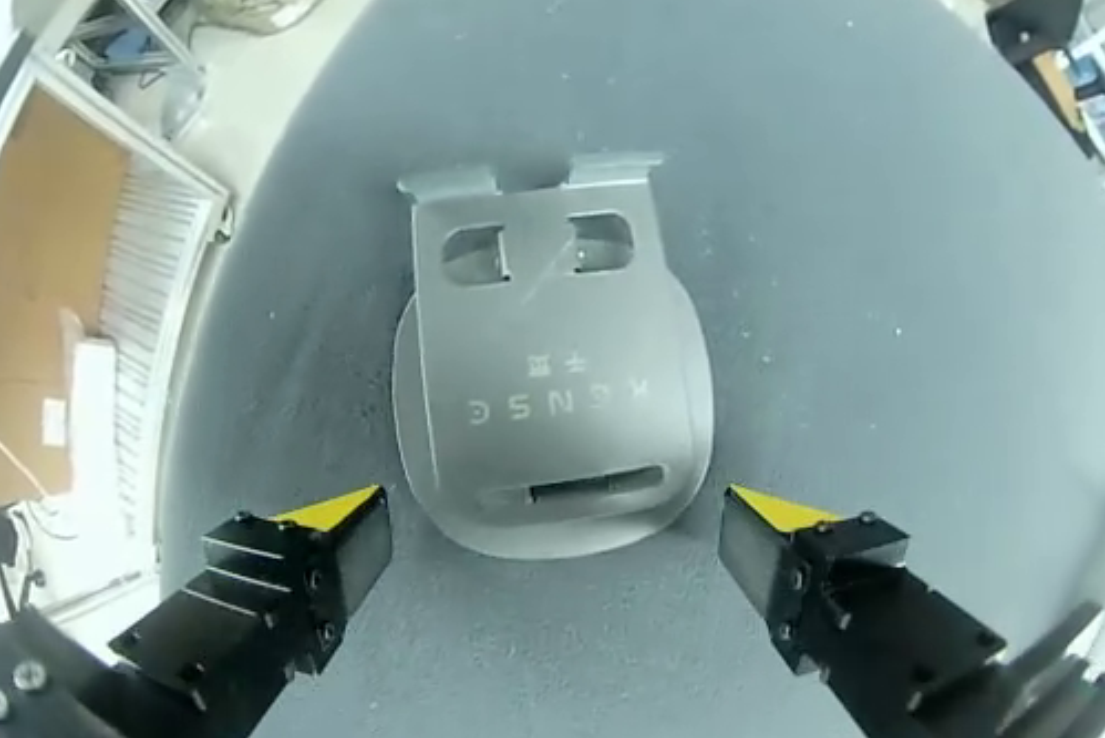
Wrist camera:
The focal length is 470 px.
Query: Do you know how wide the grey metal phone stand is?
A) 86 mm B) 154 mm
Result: A
